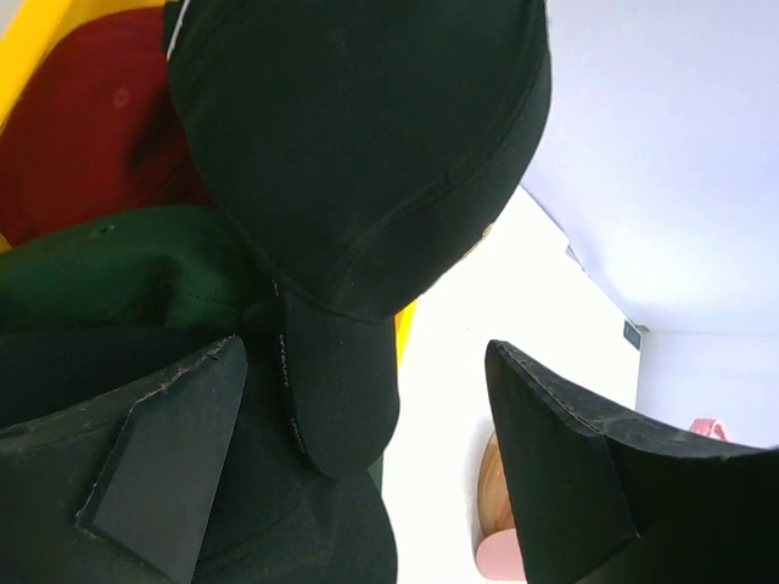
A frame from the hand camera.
Along the tool axis, the red hat at pixel (x=93, y=142) sits beyond the tool tip by 7.4 centimetres.
Relative to the camera, the black hat at pixel (x=363, y=133) sits at a depth of 13.4 centimetres.
Relative to the end effector, the red hat at pixel (x=93, y=142) falls on the left.
